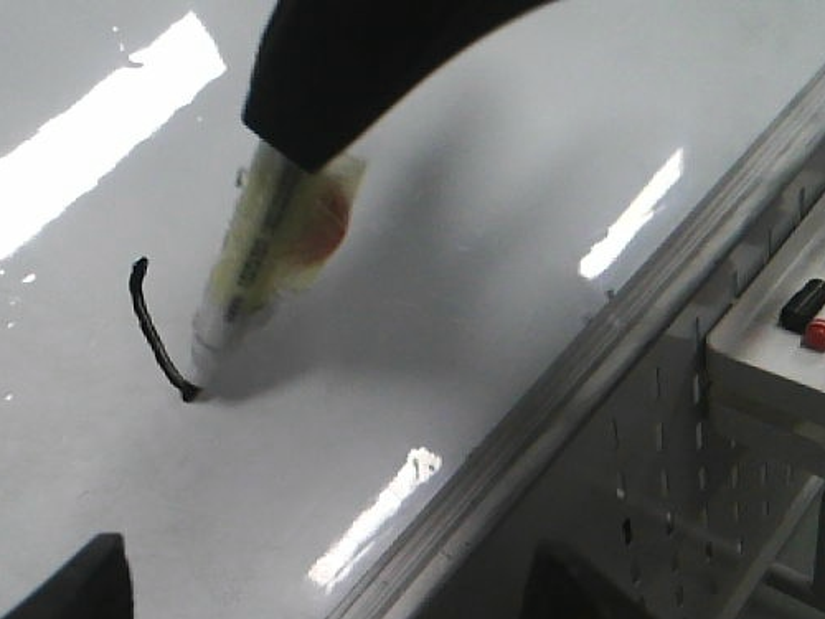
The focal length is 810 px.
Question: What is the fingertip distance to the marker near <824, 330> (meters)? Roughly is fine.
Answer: My estimate: 0.42 m.

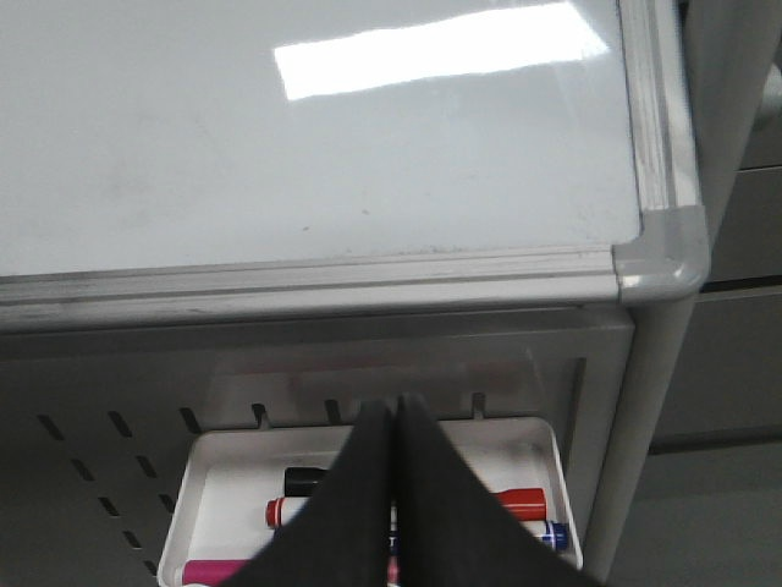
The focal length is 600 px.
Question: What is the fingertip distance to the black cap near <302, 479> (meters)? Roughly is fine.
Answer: My estimate: 0.23 m.

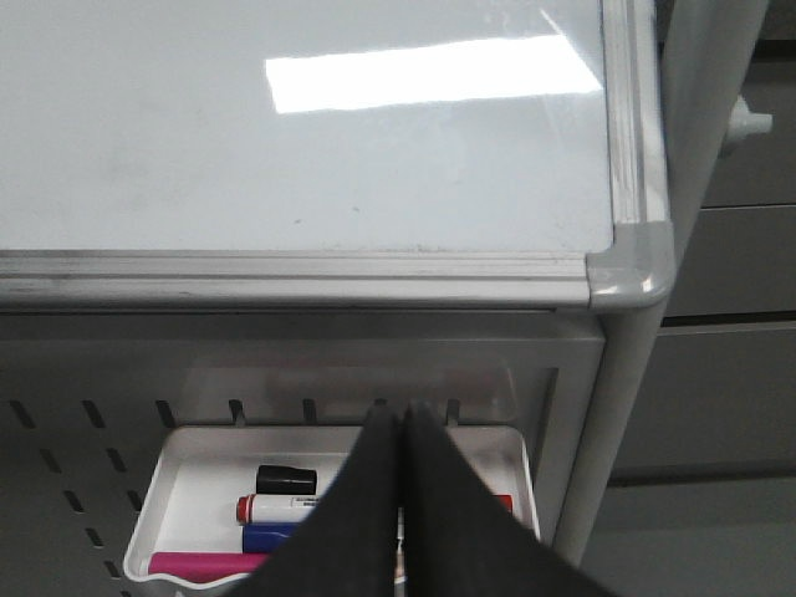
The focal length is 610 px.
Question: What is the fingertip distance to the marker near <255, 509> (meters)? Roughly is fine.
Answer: My estimate: 0.24 m.

